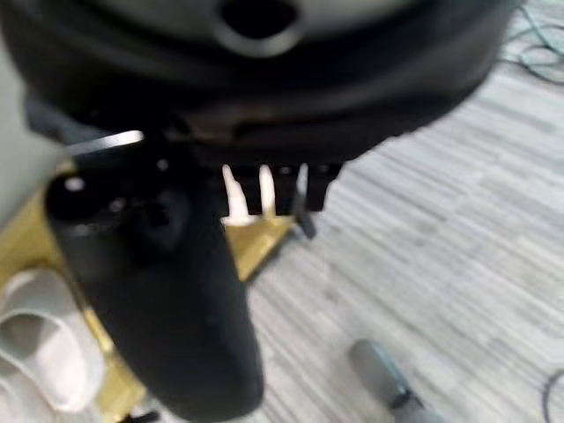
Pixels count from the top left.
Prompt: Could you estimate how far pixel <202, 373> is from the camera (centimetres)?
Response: It's roughly 9.0 cm from the lens.

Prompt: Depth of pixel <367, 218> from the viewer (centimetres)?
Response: About 61.6 cm from the camera.

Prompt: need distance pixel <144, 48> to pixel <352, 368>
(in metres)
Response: 0.591 m

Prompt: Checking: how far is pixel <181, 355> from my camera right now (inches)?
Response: Roughly 3.3 in.

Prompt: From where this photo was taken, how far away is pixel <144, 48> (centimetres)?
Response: 4.4 cm from the camera.

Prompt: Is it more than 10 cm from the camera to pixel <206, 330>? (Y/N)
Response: N.

